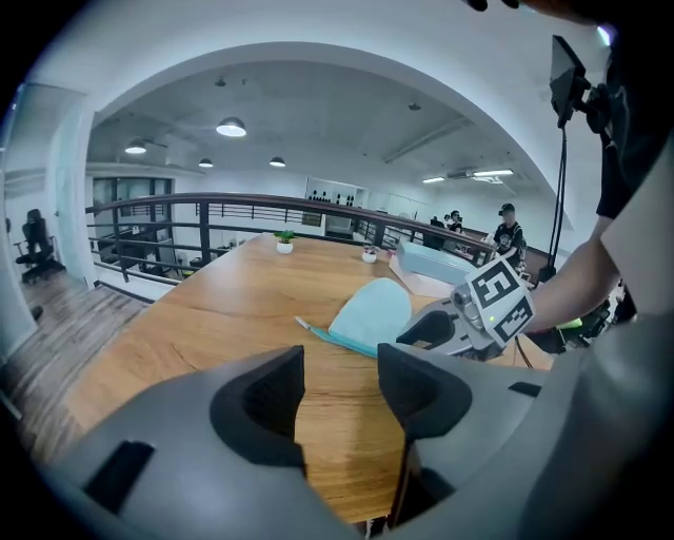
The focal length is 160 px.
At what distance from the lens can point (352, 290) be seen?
1.425ft

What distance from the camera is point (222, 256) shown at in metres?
0.478

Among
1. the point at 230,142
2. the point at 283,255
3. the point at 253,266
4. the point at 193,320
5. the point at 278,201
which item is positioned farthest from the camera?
the point at 230,142

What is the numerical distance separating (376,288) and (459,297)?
6.73 inches

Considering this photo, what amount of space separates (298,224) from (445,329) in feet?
21.892

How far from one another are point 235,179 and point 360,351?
7.098 meters

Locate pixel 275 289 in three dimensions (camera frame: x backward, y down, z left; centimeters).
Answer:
(-36.8, 5.1, 15.2)

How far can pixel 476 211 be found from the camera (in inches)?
158.91

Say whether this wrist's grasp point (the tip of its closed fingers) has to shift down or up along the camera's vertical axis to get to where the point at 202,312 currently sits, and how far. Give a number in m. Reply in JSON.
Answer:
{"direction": "down", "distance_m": 0.030}

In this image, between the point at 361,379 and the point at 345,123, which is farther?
the point at 345,123

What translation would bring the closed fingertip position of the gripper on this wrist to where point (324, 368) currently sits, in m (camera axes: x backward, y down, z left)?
(-0.093, 0.089, 0.027)

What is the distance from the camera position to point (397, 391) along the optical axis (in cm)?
6.8

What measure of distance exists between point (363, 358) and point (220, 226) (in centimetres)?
120.3

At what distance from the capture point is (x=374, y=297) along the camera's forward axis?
322 mm

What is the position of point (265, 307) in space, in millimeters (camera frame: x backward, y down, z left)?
(-301, 79, 146)

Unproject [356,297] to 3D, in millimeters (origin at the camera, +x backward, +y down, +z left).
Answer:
(-331, 63, -39)

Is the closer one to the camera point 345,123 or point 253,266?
point 253,266

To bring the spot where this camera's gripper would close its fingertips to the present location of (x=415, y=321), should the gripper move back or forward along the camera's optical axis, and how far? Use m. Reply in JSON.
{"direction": "forward", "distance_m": 0.132}

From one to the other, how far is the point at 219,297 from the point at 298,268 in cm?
25.7

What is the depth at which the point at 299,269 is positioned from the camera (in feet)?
1.648

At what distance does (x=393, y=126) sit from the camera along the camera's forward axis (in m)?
3.053

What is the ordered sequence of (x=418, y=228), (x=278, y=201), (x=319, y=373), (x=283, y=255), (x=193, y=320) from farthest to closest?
(x=418, y=228) > (x=278, y=201) > (x=283, y=255) > (x=193, y=320) > (x=319, y=373)

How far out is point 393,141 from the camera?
150.51 inches

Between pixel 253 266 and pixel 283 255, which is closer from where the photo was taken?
pixel 253 266

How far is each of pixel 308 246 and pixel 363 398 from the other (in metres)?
0.692

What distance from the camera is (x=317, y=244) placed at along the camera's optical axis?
2.786 feet

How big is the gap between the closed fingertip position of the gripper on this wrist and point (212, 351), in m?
0.213
